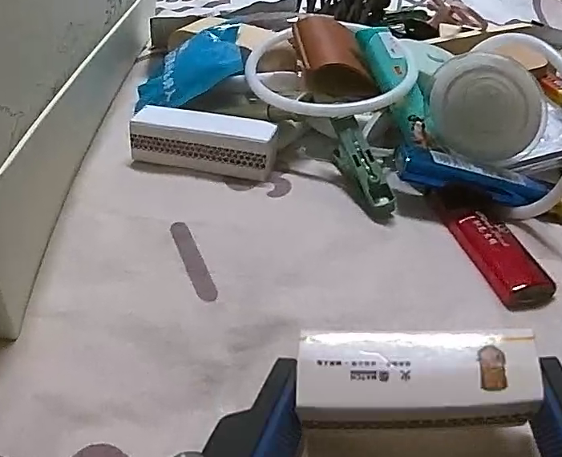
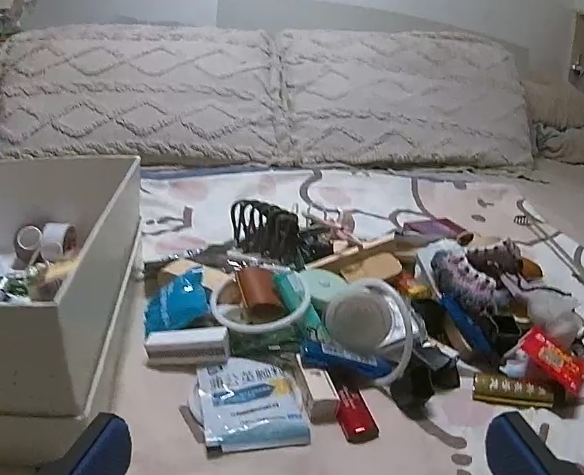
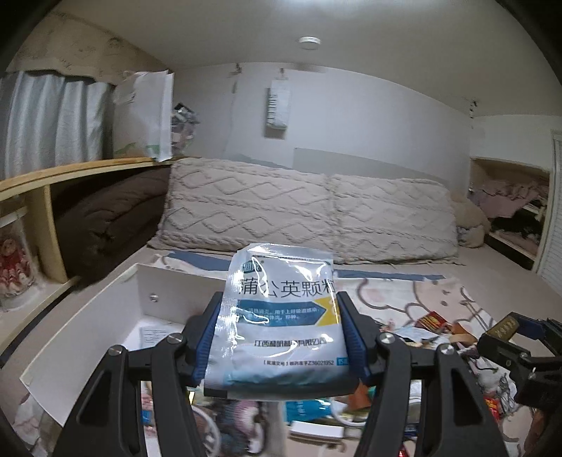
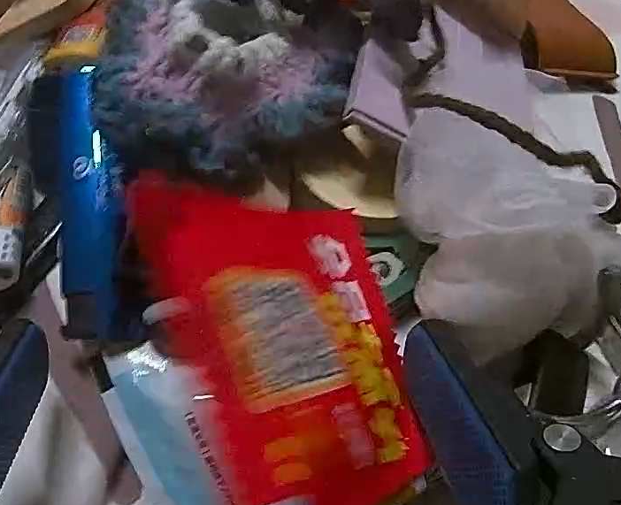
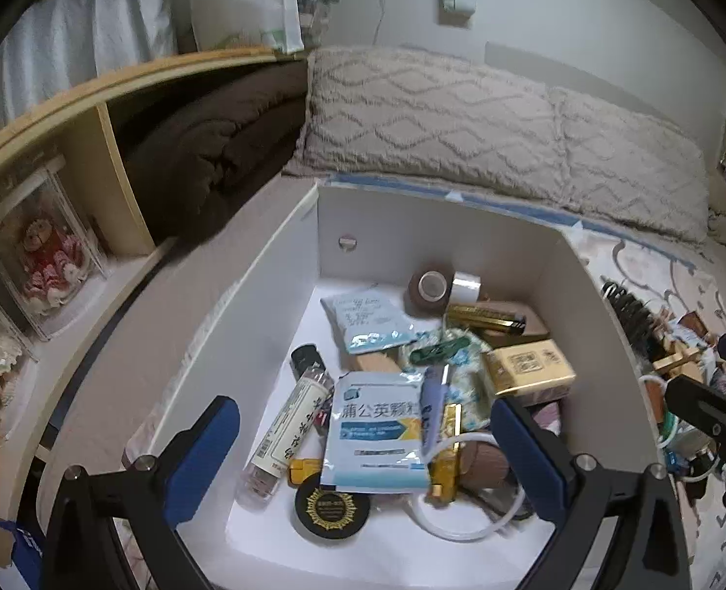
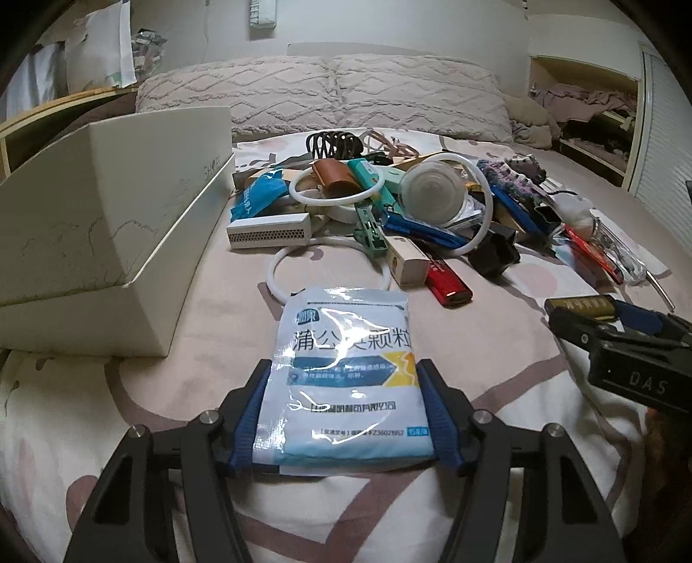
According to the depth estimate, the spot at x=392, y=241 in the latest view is 17.3 cm from the camera.
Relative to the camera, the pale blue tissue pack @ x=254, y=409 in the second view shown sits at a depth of 25.9 cm.
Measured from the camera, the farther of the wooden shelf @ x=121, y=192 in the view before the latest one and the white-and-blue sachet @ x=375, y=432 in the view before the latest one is the wooden shelf.
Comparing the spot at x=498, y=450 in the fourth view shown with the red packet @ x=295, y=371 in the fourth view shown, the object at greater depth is the red packet @ x=295, y=371 in the fourth view shown.
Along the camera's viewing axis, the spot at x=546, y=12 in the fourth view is 20.9 cm out.
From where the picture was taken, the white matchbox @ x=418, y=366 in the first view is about 9.9 cm away.
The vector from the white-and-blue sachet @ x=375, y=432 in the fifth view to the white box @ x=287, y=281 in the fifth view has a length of 13.9 cm.
